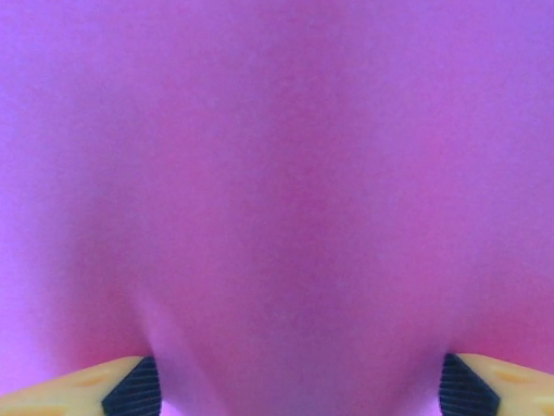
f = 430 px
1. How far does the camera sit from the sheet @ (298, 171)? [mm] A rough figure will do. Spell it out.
seventy-five millimetres
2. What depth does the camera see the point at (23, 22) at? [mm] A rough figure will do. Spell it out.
sixty-seven millimetres
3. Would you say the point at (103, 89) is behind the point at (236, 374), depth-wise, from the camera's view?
no
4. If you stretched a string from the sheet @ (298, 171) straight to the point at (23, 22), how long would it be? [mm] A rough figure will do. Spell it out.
forty-nine millimetres
